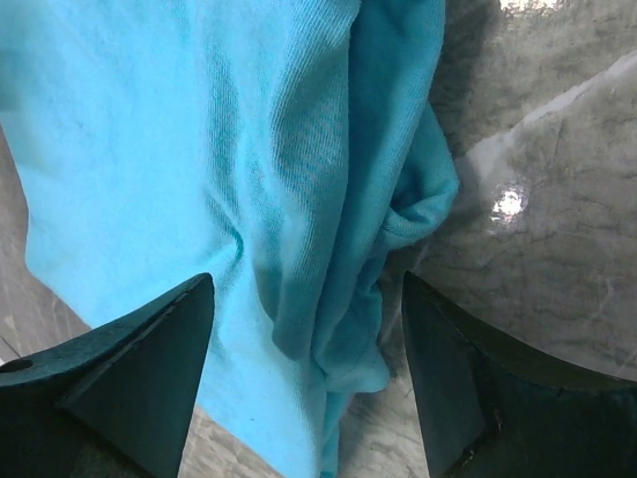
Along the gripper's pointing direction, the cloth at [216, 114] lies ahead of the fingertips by 24 millimetres.
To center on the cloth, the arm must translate left.
